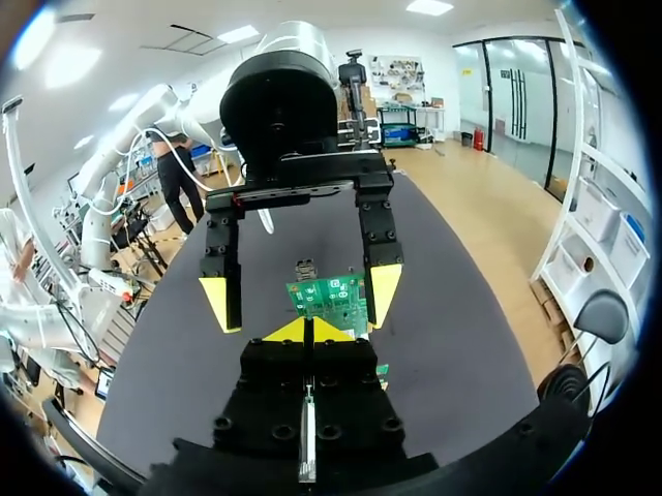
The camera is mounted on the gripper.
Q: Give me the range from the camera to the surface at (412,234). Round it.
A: The range from the camera to the surface at (412,234) is 16 in.
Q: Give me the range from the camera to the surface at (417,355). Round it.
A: The range from the camera to the surface at (417,355) is 9 in.
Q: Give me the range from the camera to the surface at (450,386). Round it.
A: The range from the camera to the surface at (450,386) is 7 in.
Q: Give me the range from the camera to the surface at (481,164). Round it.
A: The range from the camera to the surface at (481,164) is 98 in.
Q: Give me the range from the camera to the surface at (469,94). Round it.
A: The range from the camera to the surface at (469,94) is 110 in.
